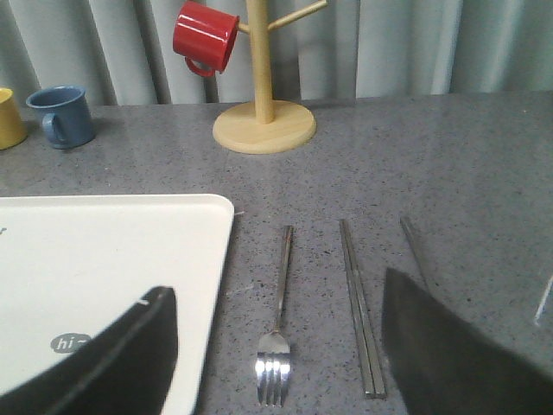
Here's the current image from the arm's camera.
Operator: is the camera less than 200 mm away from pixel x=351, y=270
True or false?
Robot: False
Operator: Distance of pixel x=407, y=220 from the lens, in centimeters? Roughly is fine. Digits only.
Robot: 43
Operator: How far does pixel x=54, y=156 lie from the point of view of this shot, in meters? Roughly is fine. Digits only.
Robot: 0.59
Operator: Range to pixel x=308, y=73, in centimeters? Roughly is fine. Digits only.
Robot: 68
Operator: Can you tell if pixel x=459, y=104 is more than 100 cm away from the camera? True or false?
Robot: False
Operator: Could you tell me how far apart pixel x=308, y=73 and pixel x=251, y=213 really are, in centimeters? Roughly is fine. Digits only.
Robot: 31
